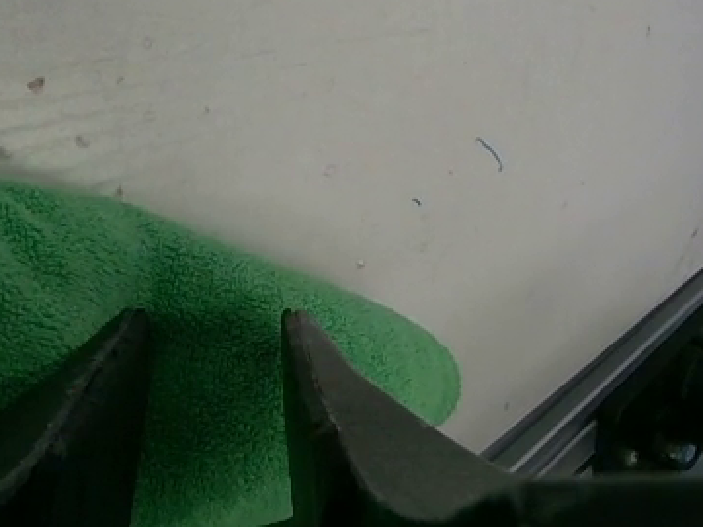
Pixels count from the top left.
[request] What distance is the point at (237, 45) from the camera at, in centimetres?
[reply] 17.8 cm
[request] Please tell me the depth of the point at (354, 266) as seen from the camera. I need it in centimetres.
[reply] 23.6 cm
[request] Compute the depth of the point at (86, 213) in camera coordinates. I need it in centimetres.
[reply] 13.4 cm
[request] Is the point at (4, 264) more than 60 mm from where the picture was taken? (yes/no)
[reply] Yes
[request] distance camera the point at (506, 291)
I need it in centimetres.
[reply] 31.7 cm
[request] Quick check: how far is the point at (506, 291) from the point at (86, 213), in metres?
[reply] 0.214 m
